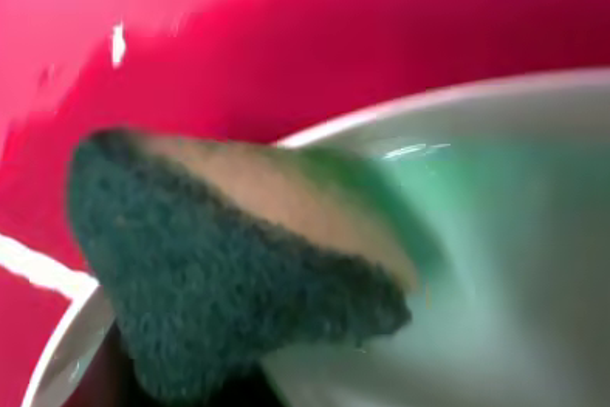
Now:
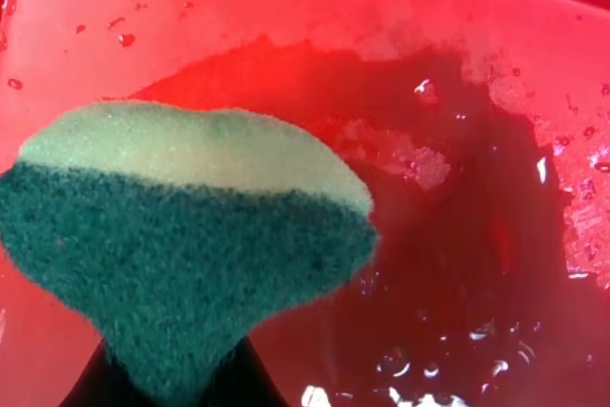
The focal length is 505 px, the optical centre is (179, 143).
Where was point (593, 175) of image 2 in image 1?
out of view
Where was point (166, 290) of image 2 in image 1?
moved
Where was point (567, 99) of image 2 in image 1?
out of view
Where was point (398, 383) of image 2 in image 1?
out of view
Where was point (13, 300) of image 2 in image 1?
out of view
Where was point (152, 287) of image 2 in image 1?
moved
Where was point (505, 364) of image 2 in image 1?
out of view
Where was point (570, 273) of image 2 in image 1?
out of view
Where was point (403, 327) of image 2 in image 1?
out of view
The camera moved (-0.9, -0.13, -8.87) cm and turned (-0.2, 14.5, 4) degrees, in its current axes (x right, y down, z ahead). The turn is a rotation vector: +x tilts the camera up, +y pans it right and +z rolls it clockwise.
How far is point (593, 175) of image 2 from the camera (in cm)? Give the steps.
Same point in image 1: out of view, so can't triangulate
Depth ≈ 19.2 cm
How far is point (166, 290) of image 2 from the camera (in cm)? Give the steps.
Same point in image 1: it moved, so can't triangulate
Depth ≈ 6.7 cm
